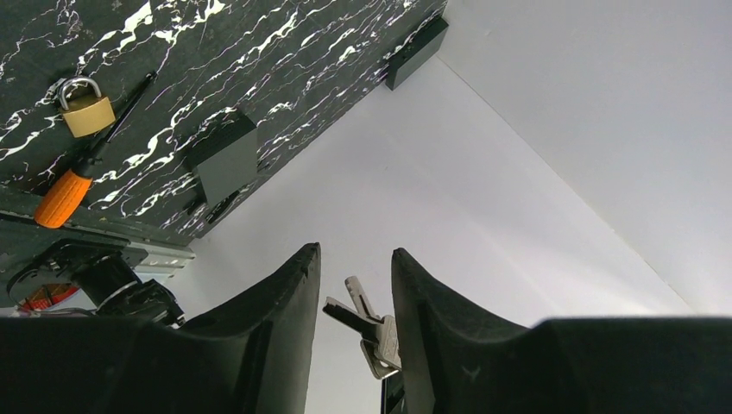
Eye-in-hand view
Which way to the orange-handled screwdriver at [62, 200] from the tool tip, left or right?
left
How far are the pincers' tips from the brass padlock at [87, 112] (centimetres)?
Close to 29.2 cm.
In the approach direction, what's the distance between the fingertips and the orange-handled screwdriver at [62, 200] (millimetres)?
152 mm in the pointing direction.
